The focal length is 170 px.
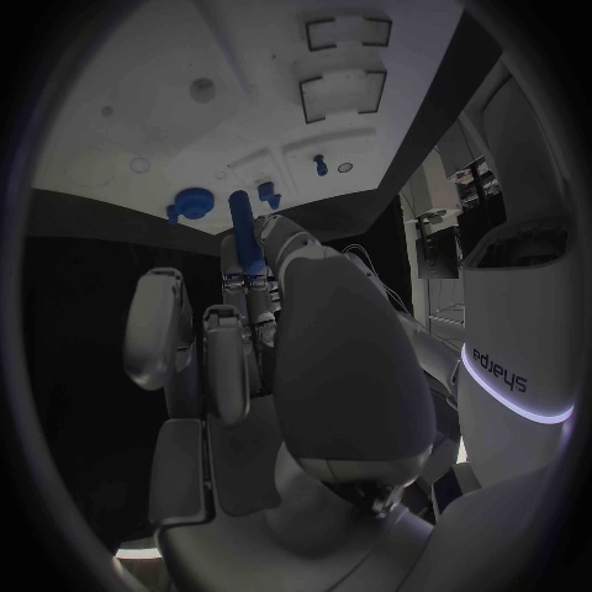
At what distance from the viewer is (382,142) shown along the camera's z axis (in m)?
0.17

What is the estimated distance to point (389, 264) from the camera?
1.21 meters

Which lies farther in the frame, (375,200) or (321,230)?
(321,230)

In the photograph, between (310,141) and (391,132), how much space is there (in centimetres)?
10.6

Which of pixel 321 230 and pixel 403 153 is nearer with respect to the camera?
pixel 403 153

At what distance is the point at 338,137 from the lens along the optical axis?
0.15m

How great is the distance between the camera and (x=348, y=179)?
0.25 metres

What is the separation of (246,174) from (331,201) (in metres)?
0.21

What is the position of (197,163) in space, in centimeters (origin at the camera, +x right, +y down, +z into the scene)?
(-10.7, -12.1, 15.0)

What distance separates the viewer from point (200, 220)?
28.5 cm

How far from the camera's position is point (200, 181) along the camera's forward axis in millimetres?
182

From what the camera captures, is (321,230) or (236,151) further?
(321,230)

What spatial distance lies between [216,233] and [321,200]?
25.5 centimetres

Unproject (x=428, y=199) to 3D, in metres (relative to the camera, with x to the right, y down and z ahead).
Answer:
(1.131, -0.638, 1.013)

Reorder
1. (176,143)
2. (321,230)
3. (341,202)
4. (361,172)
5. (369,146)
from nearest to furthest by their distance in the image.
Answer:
(176,143) → (369,146) → (361,172) → (341,202) → (321,230)

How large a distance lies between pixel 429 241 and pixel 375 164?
161.1cm

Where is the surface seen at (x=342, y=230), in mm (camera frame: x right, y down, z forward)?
(185, -192, 576)

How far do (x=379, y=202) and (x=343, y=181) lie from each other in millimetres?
185

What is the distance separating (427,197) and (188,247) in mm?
1636

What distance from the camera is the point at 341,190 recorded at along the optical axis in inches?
11.28

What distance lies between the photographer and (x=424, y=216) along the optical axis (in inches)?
47.00

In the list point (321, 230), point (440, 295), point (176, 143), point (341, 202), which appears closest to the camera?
point (176, 143)

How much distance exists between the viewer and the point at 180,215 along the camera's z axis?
9.62 inches
